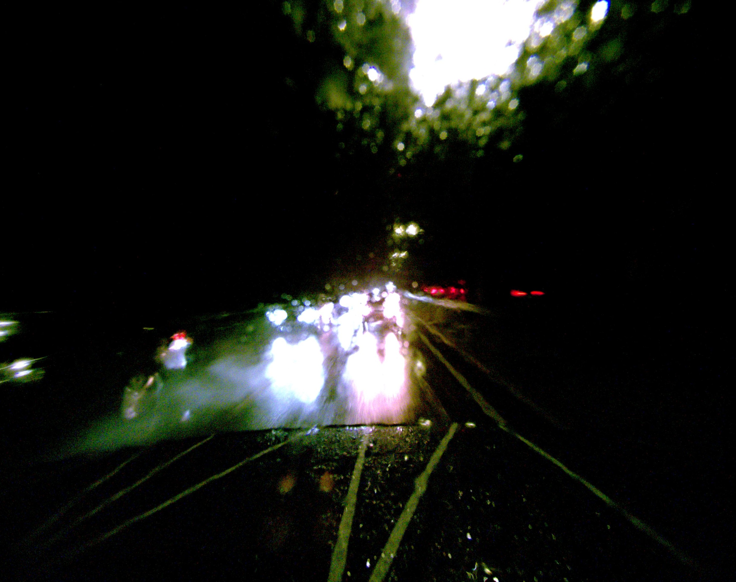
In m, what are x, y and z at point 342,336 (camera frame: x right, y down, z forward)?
(-1.04, 1.60, 9.75)

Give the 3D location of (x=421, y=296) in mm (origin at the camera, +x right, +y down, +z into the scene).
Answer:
(4816, 253, 23740)

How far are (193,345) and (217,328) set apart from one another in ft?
40.5

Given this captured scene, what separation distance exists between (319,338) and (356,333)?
194 cm

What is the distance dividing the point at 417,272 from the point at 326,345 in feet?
54.7

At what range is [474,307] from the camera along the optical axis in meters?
10.2

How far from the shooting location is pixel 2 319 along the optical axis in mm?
10600

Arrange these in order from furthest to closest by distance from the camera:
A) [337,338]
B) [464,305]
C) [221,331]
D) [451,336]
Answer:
[221,331] → [464,305] → [337,338] → [451,336]

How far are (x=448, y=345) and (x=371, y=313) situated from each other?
16.9 ft

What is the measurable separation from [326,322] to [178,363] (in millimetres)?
9277

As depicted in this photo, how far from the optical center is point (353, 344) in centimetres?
827

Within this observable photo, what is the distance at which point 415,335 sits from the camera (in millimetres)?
9037

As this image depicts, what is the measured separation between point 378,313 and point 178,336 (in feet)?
27.5

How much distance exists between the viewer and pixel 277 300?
3011 cm

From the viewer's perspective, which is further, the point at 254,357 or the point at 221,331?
the point at 221,331

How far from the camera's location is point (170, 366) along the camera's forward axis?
2904mm

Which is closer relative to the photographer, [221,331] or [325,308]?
[325,308]

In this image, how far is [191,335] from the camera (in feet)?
10.9

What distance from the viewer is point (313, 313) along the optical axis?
10860 mm

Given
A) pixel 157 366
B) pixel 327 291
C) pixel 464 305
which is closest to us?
pixel 157 366

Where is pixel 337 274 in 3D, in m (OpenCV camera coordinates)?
(-7.04, -4.27, 57.70)

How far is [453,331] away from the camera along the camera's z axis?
28.3 feet
